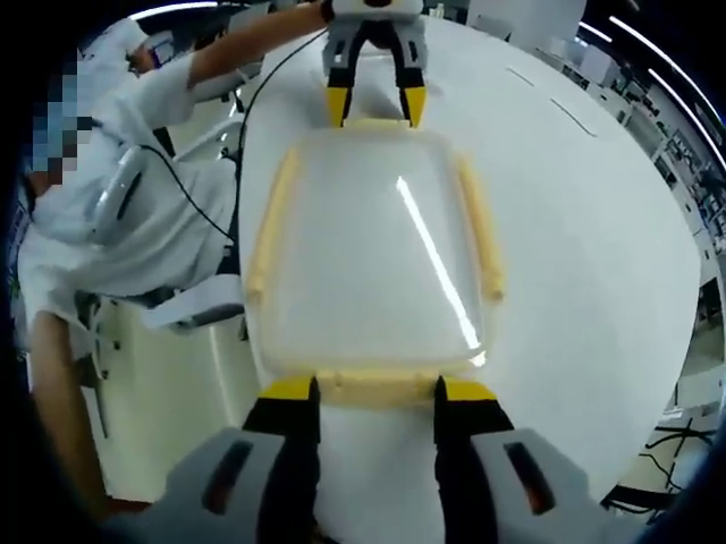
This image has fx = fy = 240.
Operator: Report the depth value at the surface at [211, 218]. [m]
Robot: Its depth is about 0.401 m.
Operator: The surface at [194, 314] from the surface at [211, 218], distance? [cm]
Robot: 20.9 cm or so.
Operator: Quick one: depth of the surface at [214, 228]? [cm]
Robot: The surface at [214, 228] sits about 40.9 cm away.
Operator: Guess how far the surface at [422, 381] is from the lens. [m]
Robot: 0.111 m or so.
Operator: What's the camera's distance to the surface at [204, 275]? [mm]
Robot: The depth is 423 mm.
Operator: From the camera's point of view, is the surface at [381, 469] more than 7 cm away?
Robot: Yep
